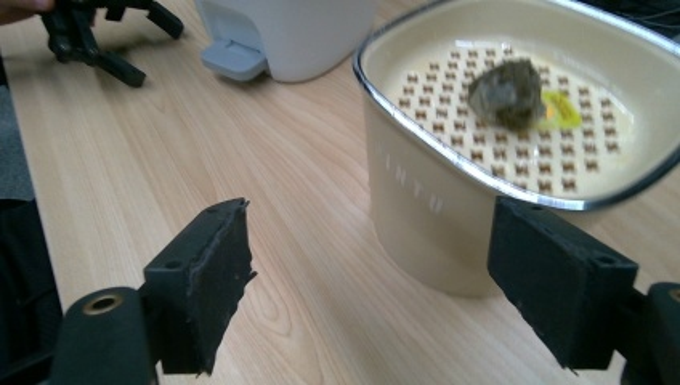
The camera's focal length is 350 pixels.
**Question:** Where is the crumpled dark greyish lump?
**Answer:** It is inside the container, next to a small yellow piece.

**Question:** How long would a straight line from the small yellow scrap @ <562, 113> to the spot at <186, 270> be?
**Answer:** About 19.4 centimetres.

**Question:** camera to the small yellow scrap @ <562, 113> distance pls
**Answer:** About 18.0 centimetres.

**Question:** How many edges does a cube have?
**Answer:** A cube has 12 edges.

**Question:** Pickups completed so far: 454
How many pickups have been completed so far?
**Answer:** 454 pickups have been completed so far.

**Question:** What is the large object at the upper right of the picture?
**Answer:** It is a beige bin-like container with a shiny rim.

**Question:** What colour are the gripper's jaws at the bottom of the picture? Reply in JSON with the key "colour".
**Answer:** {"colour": "black"}

